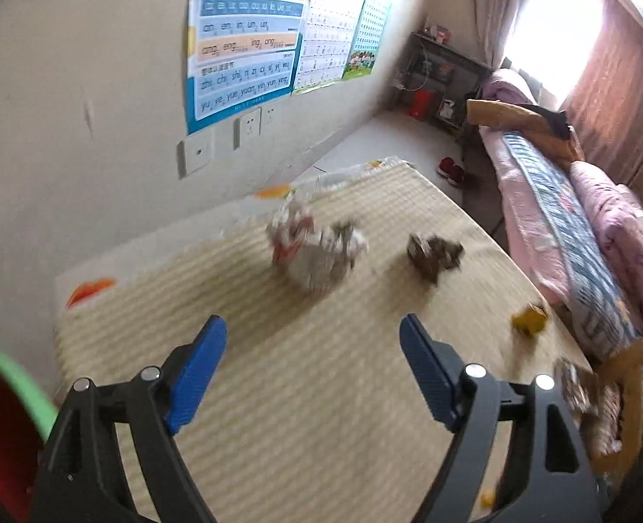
> Relative to the camera, is the spot at <538, 322> nearer than the spot at <273, 77>?
Yes.
> Quick one: the spot at <391, 25> or the spot at <418, 449>, which is farther out from the camera? Reply in plain English.
It would be the spot at <391, 25>.
> The spot at <209, 126> is how far from the camera? I need it in cm. Reply in plain English.
Roughly 49.3 cm.
> The spot at <380, 345> vs the spot at <477, 139>: is the first one nearer the camera?
Yes.
> Quick check: how far is the spot at <477, 139> from the spot at <538, 322>? I need it in cm. Reply in plain English.
About 208.2 cm.
> how far the spot at <209, 126> from the spot at <273, 77>
I need it in cm. Reply in plain English.
Just about 23.6 cm.
